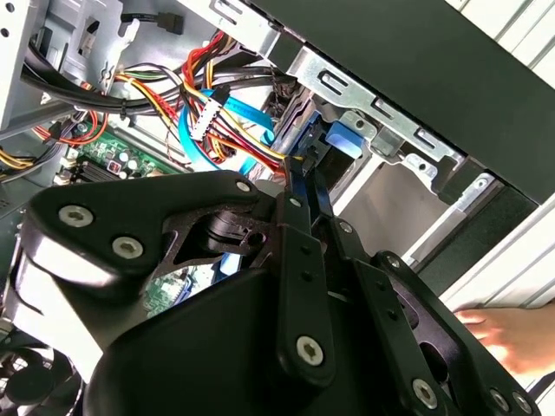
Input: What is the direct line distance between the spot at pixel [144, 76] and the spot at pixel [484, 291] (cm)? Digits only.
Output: 40.8
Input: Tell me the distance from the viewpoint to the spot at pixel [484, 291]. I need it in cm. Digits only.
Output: 38.2
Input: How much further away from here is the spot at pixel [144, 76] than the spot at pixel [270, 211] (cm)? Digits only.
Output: 15.2
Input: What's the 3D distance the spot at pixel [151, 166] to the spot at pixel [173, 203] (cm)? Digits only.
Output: 24.3
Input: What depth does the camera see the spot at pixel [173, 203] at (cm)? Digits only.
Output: 8.7
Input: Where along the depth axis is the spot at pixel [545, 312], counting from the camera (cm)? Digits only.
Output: 37.9
